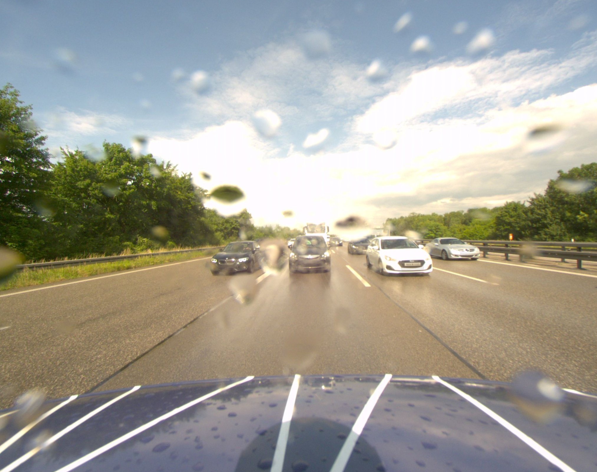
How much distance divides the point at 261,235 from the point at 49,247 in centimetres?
5176

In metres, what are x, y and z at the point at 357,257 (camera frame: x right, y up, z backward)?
(4.34, -1.59, -19.76)

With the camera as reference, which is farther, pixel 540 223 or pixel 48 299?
pixel 540 223

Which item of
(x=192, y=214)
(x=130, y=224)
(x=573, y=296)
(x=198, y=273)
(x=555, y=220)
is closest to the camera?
(x=573, y=296)

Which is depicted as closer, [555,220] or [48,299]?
[48,299]

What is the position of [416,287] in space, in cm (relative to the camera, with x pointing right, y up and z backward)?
(361, -159, -824)

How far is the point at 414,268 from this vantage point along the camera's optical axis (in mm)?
9733

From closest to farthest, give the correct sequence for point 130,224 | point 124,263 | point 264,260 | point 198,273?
point 198,273 → point 264,260 → point 124,263 → point 130,224

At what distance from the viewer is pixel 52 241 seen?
14767mm

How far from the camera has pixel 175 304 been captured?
694 centimetres

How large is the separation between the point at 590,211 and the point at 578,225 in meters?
3.40

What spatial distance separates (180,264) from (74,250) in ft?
19.8

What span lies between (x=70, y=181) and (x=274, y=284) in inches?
670

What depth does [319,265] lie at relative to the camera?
37.3 feet

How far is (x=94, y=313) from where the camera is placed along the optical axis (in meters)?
6.27

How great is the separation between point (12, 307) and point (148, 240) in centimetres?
1680

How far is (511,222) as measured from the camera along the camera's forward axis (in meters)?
49.5

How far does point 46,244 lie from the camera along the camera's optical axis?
48.9 ft

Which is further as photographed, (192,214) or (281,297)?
(192,214)

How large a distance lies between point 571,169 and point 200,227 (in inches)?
2134

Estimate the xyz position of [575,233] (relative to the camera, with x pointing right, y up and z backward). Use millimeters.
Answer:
(38157, 261, -37109)

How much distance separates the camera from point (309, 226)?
31.8m

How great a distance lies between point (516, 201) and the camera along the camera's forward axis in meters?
49.8
